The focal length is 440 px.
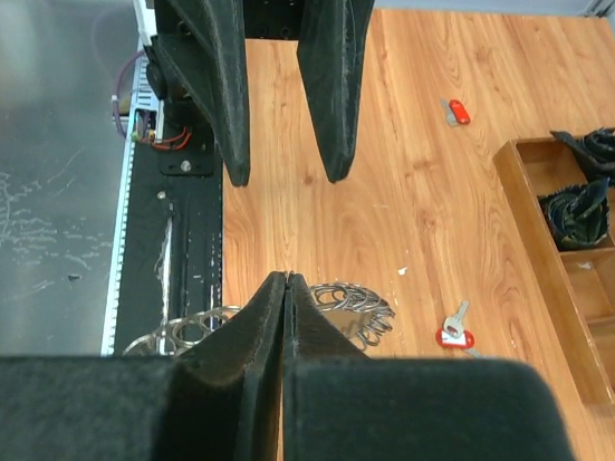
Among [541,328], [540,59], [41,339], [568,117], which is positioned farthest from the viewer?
[540,59]

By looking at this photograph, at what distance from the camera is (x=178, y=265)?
52.3cm

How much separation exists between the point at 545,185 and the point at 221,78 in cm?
62.8

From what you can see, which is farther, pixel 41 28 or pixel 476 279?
pixel 41 28

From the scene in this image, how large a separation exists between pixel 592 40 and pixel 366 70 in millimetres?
441

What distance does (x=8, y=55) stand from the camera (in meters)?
0.622

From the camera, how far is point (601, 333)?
54.7 cm

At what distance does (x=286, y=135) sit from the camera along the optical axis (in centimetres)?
61.9

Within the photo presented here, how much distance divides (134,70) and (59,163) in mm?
181

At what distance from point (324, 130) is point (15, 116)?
609 mm

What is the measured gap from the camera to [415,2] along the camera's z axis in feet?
2.641

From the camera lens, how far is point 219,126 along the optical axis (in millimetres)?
140

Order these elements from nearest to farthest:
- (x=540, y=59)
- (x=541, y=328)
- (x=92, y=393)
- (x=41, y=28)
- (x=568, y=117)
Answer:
(x=92, y=393)
(x=541, y=328)
(x=41, y=28)
(x=568, y=117)
(x=540, y=59)

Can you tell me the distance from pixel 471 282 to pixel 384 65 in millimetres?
371

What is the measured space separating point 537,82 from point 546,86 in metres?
0.016

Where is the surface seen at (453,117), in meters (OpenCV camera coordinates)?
(0.225, -0.174, 0.668)

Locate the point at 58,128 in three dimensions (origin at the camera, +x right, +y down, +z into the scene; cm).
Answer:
(-33.8, -13.8, 58.2)

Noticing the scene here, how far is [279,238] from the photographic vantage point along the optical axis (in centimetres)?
55.4

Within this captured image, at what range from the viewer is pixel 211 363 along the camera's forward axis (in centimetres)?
7.5

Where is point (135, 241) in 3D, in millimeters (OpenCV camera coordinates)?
(-210, 14, 528)

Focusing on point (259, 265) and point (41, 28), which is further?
point (41, 28)

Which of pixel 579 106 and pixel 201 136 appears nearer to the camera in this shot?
pixel 201 136

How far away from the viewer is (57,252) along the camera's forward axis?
512 millimetres
